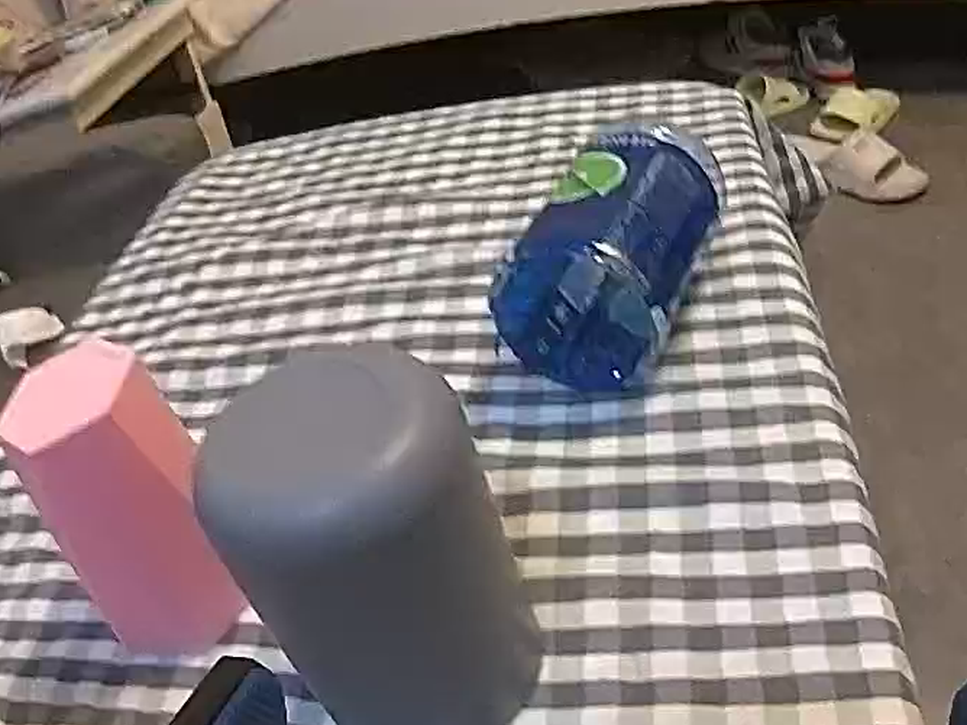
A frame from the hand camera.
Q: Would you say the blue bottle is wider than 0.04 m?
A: Yes.
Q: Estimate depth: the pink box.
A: 0.225 m.
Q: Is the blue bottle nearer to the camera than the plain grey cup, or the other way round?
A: The plain grey cup.
